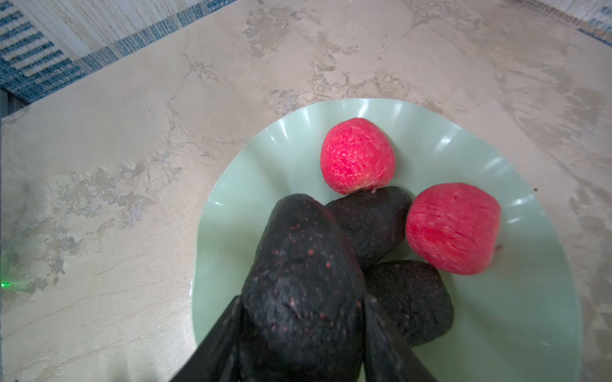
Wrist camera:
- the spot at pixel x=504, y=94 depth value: 9.8 inches.
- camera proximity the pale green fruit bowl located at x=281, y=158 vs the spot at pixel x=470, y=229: The spot at pixel x=470, y=229.
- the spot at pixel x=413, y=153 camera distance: 7.1 inches.
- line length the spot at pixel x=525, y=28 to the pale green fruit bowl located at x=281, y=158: 14.8 inches.
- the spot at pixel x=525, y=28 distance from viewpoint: 11.3 inches.
